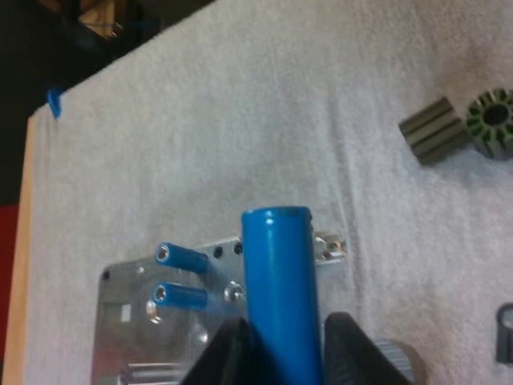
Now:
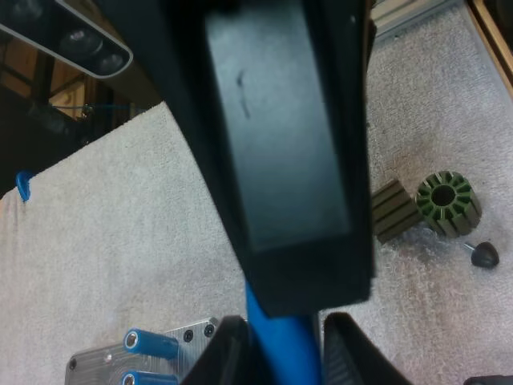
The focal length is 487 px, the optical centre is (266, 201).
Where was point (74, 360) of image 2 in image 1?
[107, 272]
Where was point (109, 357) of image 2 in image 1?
[141, 269]
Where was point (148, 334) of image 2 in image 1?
[179, 249]
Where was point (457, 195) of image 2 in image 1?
[511, 114]
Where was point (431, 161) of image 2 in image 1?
[485, 79]
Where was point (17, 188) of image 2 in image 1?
[48, 105]
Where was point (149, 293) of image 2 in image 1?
[180, 212]
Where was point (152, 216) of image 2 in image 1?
[183, 135]
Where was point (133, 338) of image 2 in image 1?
[164, 251]
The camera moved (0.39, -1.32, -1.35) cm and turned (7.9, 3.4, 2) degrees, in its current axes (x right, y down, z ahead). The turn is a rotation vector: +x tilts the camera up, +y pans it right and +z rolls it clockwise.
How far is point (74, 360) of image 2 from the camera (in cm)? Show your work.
Match in image 1: (107, 272)
Lens distortion: small
Without the rotation = (107, 272) rotated by (-7.9, -3.4, -2) degrees = (73, 351)
Shift in y = 351 − 360 = -9 px, too small to triangulate
Depth by eye ≈ 47.6 cm
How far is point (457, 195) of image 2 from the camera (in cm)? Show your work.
Match in image 1: (511, 114)
Lens distortion: small
Without the rotation = (511, 114) rotated by (-7.9, -3.4, -2) degrees = (470, 176)
Shift in y = 176 − 195 = -19 px
Pixels from centre = 176 − 201 = -25 px
Depth = (focal length × move down − pixels from centre × move ahead) ÷ shift = (487 × (-1.32) − (-25) × (-1.35)) ÷ (-19) = (-642.84 − 33.75) ÷ (-19) = -676.59 ÷ (-19) = 35.6 cm
